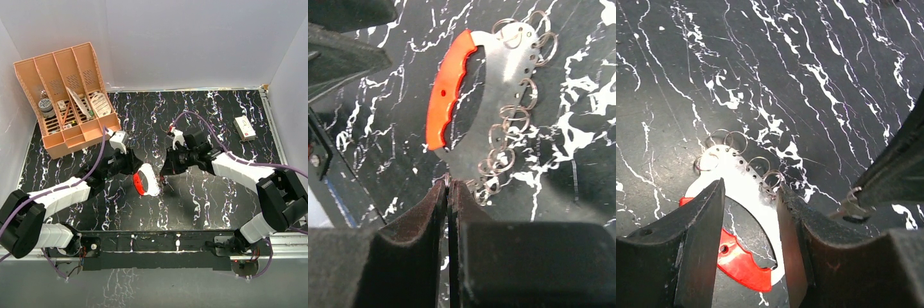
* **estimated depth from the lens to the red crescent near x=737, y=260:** 22.4 centimeters
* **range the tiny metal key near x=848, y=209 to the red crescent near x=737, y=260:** 10.7 centimeters
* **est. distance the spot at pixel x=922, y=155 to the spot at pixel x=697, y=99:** 19.5 centimeters
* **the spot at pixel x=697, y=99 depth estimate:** 24.6 centimeters
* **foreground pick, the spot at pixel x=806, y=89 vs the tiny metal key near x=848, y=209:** the tiny metal key near x=848, y=209
